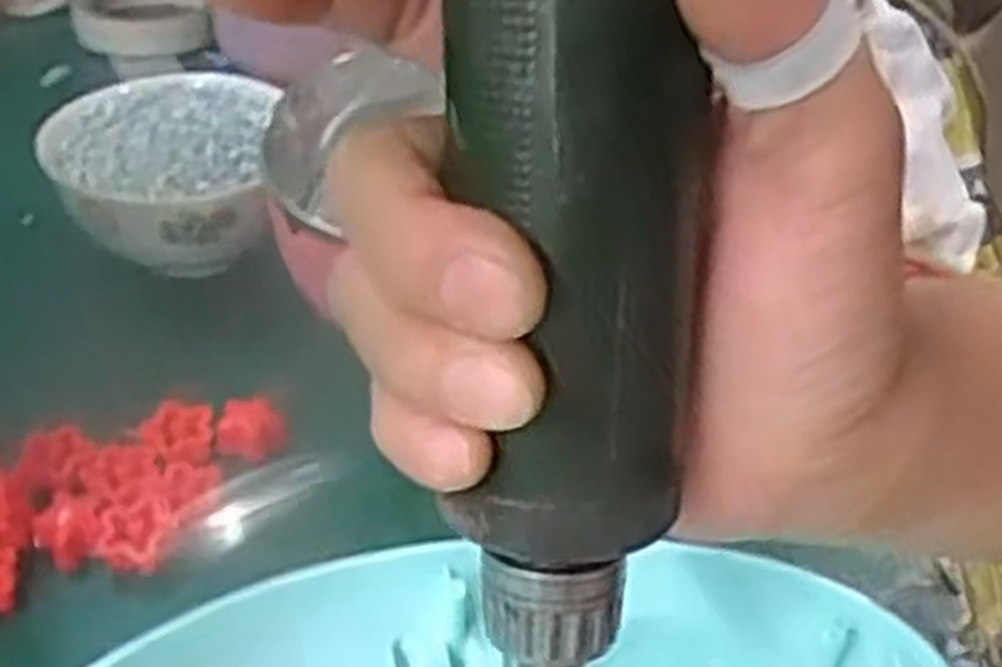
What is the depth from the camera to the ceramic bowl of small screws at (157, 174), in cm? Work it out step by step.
Edges: (36, 162), (262, 162)
True size across the line of sight ≈ 9.5 cm
Apparent size = 262 - 36 = 226 px
Focal length ≈ 1240 px
Distance = focal length · true size / apparent size = 1240 · 9.5 / 226 = 52.1 cm
